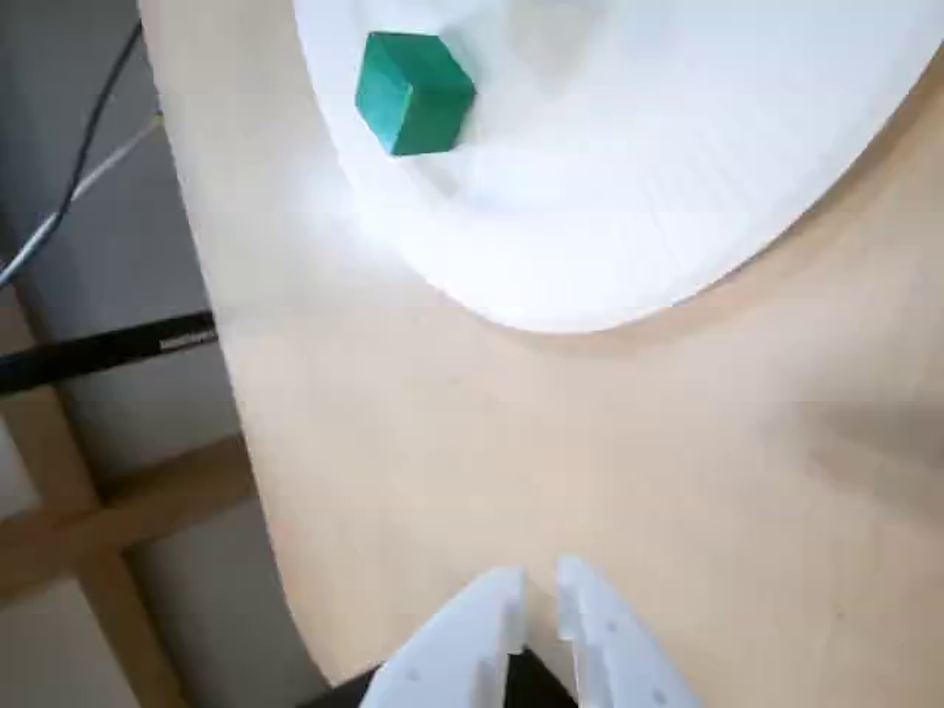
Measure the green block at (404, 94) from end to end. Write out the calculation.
Real size ≈ 3.1 cm
Edges: (357, 90), (472, 101)
Size in the image = sqrt((472 - 357)^2 + (101 - 90)^2) = 116 px
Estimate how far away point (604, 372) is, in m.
0.123
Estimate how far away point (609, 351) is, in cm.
12.0
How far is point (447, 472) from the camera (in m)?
0.192
